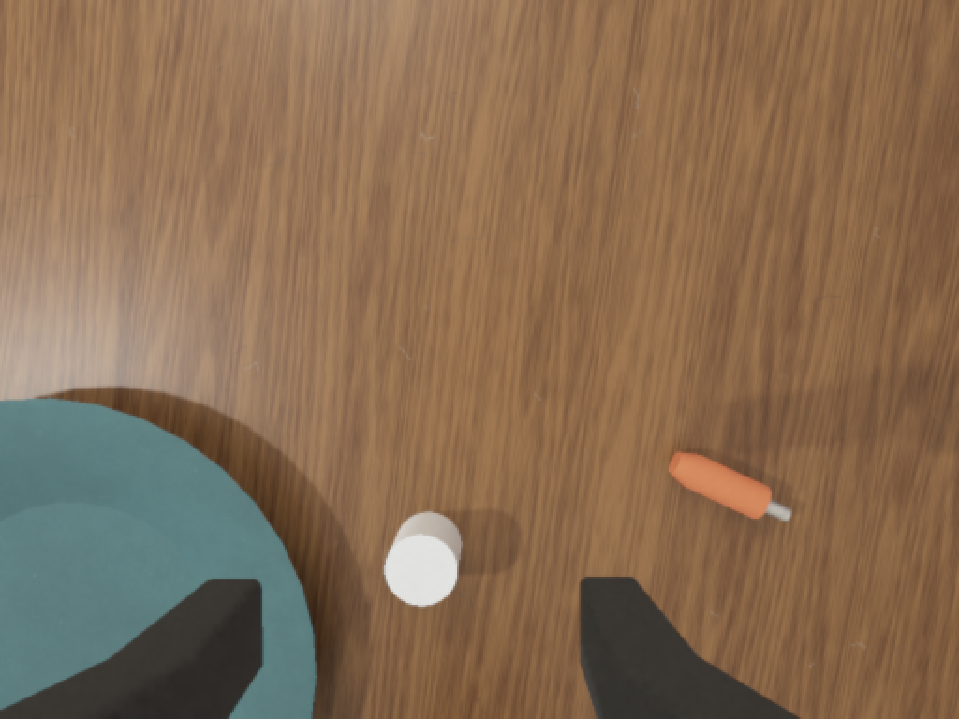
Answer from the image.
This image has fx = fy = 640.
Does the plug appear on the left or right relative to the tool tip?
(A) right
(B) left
A
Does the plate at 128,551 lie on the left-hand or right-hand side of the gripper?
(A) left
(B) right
A
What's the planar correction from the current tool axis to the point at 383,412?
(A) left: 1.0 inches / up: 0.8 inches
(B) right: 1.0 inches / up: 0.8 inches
A
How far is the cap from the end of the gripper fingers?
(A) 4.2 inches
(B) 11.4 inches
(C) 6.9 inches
A
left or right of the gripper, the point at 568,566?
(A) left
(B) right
B
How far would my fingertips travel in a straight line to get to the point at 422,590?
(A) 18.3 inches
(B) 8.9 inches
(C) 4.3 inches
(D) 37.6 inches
C
